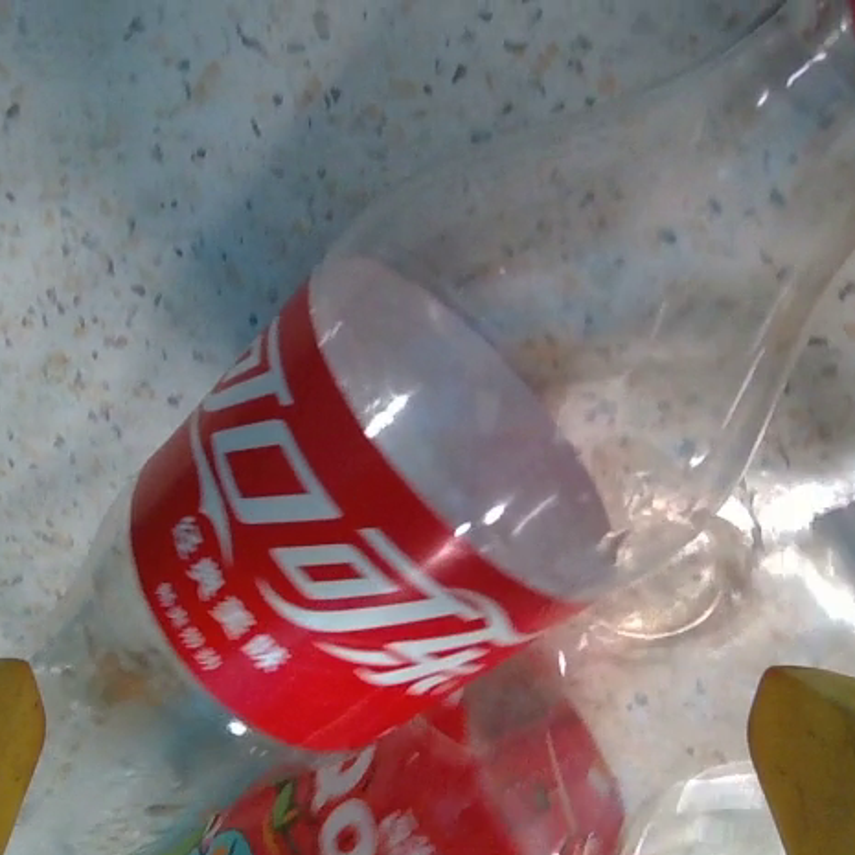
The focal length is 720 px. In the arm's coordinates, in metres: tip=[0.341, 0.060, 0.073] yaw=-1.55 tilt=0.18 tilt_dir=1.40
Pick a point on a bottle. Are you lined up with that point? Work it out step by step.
Bottle: at (409, 458)
Spot straight below the gripper: (396, 687)
Offset right in the image: about 0.001 m
Offset up in the image: about 0.033 m
Image right, in the arm's axes = (cos(yaw), sin(yaw)) = (cos(-1.55), sin(-1.55)) = (0.021, -1.000)
Image up, in the arm's axes = (-sin(yaw), cos(yaw)) = (1.000, 0.021)
Move = offset right * image right + offset up * image up = 0.001 * (0.021, -1.000) + 0.033 * (1.000, 0.021) = (0.033, 0.000) m
Goal = tip + move = (0.341, 0.060) + (0.033, 0.000) = (0.374, 0.060) m
Distance to move = sqrt(0.033^2 + 0.000^2) = 0.033 m
Lined up (within 0.02 m)? 0.033 >= 0.02, so no
